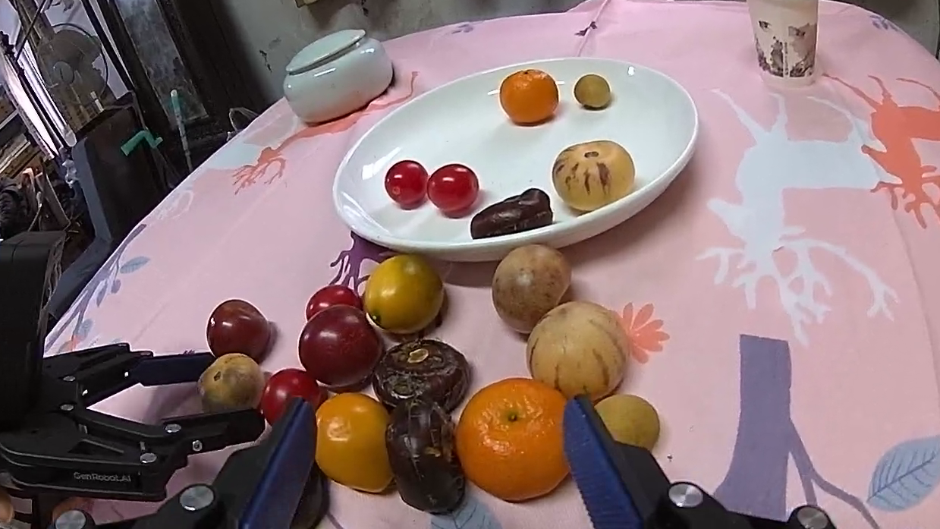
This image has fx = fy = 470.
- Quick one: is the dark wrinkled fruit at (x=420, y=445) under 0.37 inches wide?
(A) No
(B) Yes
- A
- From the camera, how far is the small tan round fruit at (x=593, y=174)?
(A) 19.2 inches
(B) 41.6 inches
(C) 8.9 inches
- C
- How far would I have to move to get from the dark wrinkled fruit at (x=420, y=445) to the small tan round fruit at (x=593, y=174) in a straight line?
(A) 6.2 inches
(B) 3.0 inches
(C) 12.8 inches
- A
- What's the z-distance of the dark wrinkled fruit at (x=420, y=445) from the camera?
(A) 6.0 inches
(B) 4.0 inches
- A
